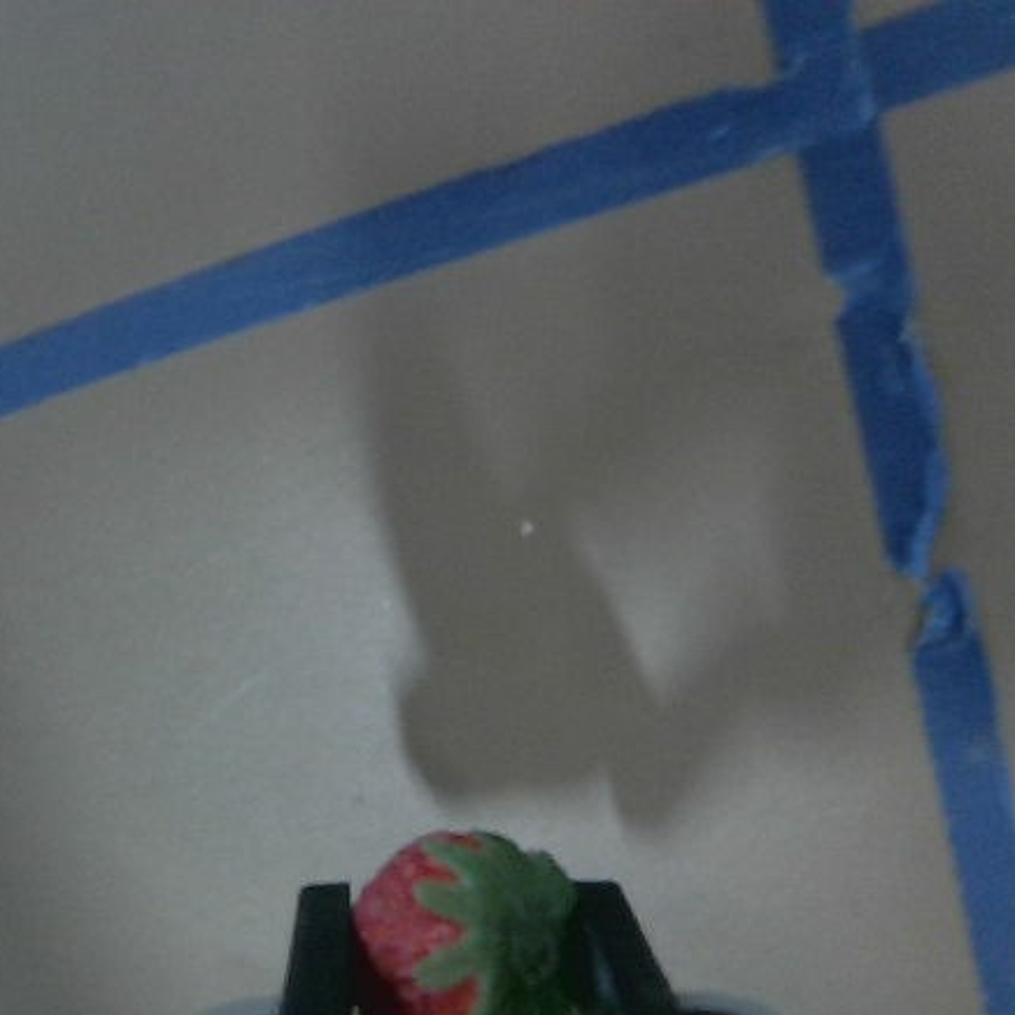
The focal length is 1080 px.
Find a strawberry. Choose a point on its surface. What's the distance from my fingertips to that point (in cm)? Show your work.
Where the fingertips would meet: pixel (460, 951), depth ≈ 16.0 cm
Strawberry: pixel (464, 913), depth ≈ 13.4 cm
Forward = object depth - fingertip depth = 13.4 - 16.0 = -2.6 cm
Right of the fingertips ≈ -0.2 cm
Down from the fingertips ≈ -1.4 cm
Total distance = √(forward² + right² + down²) = √((-2.6)² + (-0.2)² + (-1.4)²) = 3.0 cm
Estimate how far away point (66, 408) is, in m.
0.168
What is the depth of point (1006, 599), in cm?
14.5
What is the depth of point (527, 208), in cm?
14.2
